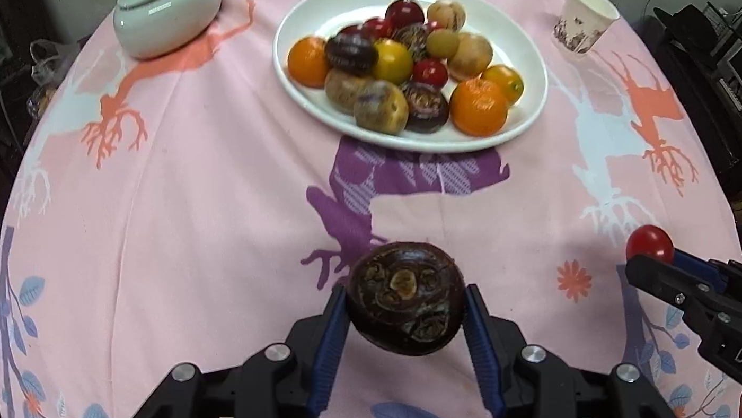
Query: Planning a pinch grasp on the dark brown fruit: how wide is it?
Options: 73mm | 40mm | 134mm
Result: 40mm
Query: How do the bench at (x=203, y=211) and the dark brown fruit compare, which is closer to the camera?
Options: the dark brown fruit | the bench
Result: the dark brown fruit
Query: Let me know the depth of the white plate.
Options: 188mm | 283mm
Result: 283mm
